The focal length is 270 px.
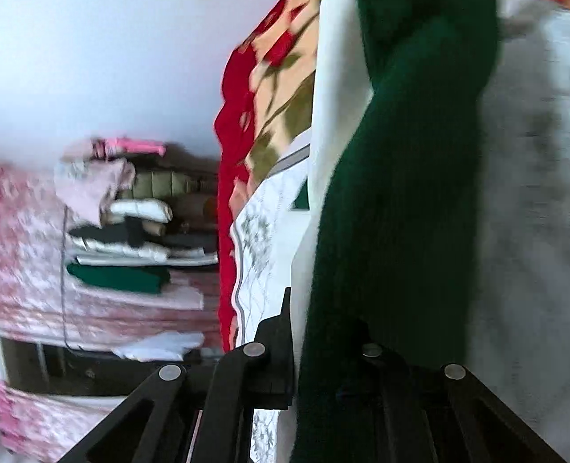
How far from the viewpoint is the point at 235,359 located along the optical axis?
77mm

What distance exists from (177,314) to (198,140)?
114.7 cm

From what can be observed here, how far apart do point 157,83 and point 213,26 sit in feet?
1.19

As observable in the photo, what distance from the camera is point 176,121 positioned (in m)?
1.21

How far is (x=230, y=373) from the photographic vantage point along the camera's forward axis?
7.0 cm

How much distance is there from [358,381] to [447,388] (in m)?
0.03

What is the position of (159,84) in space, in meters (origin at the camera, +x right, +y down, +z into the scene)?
(-0.550, -0.610, 0.963)

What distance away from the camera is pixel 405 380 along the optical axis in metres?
0.06

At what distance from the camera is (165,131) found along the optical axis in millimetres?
1271

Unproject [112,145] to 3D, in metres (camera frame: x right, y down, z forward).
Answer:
(-0.972, -0.461, 1.258)

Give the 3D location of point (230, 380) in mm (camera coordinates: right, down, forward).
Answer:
(-16, 41, 67)

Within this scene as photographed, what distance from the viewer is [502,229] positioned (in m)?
0.11

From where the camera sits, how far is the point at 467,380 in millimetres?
57

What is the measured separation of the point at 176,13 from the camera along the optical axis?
0.65 meters

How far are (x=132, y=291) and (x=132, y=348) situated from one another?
42.9cm

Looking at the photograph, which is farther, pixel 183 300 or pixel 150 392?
pixel 183 300

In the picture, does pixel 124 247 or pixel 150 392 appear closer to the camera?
pixel 150 392

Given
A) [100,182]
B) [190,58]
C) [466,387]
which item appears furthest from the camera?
[100,182]

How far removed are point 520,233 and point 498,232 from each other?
0.01 meters

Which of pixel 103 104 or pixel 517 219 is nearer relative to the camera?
pixel 517 219

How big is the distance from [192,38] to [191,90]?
0.929ft

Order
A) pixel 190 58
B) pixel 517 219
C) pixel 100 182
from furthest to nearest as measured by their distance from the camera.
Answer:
pixel 100 182 > pixel 190 58 > pixel 517 219

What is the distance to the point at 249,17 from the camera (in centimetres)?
72.7
